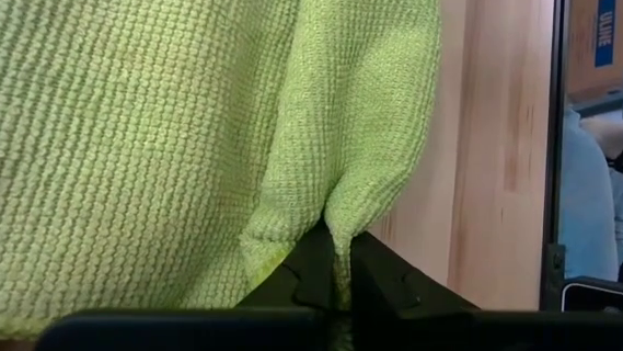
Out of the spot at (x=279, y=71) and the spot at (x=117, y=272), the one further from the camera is the spot at (x=279, y=71).
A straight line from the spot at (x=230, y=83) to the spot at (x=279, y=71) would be nineteen millimetres long.
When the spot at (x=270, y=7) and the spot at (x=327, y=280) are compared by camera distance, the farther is the spot at (x=270, y=7).
